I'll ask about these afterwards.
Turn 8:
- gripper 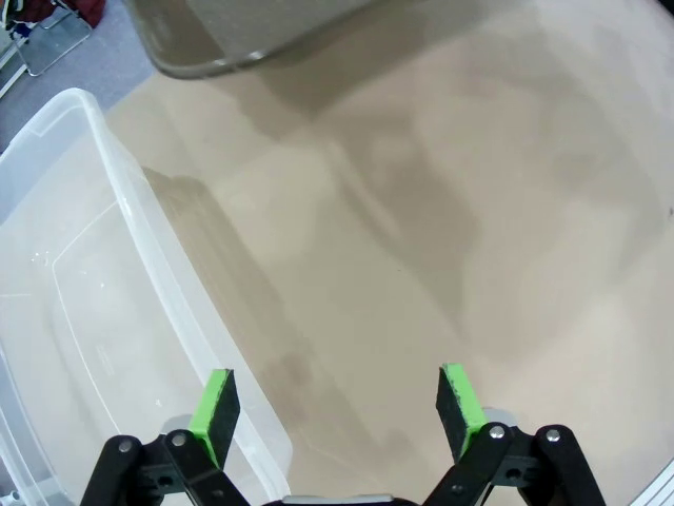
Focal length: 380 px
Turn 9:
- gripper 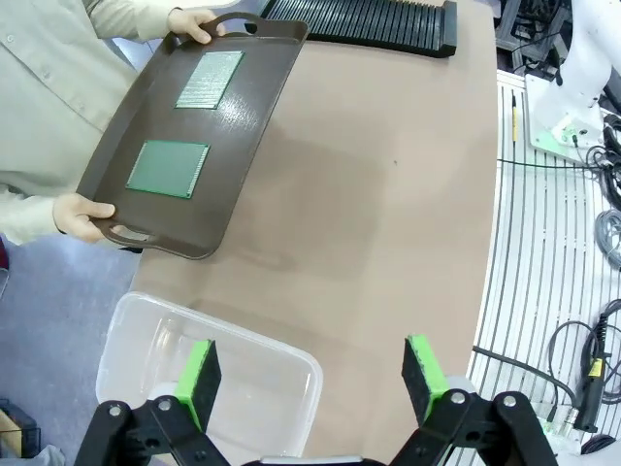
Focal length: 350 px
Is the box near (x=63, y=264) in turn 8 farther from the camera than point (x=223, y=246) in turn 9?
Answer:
no
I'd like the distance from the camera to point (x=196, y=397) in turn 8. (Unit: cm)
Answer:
26
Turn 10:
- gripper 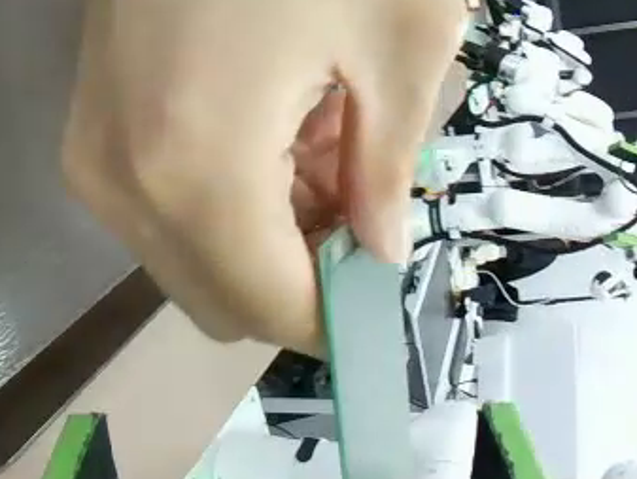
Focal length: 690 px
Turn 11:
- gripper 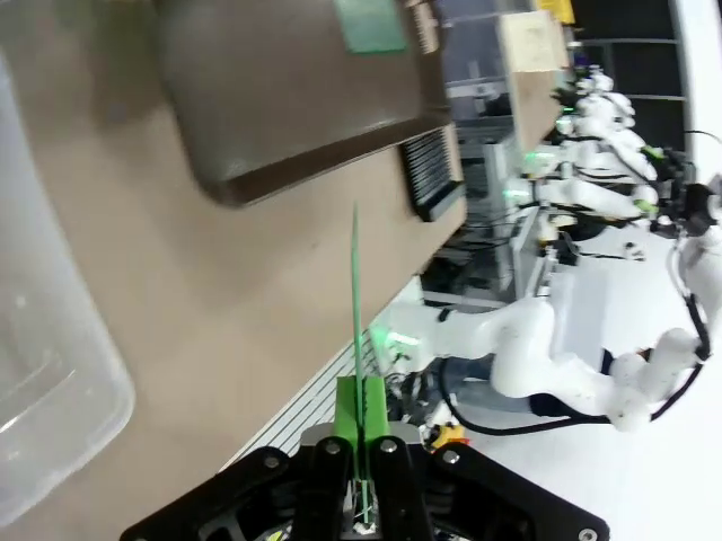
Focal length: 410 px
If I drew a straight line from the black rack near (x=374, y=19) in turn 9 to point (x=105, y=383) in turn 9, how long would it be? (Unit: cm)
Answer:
90
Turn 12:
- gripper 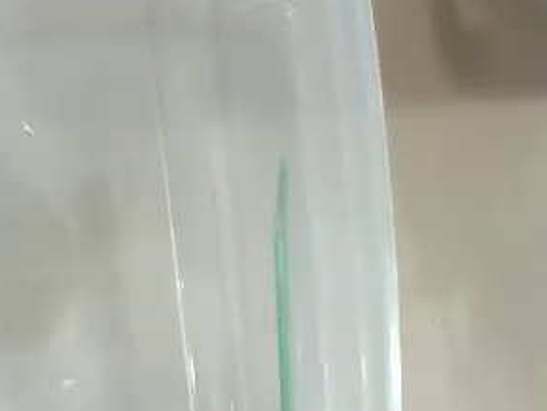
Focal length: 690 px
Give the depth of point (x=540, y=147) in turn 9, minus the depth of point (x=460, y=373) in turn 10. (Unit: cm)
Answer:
-179
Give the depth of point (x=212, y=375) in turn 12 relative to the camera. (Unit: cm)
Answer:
31
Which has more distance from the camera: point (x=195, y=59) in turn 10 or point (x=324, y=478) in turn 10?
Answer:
point (x=324, y=478) in turn 10
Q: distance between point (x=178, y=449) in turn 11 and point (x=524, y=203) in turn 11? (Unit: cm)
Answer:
184
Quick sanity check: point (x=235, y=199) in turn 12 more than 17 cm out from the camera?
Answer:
yes
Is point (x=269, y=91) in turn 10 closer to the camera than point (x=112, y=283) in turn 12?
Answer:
yes
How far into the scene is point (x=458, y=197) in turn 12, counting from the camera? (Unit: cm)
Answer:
37
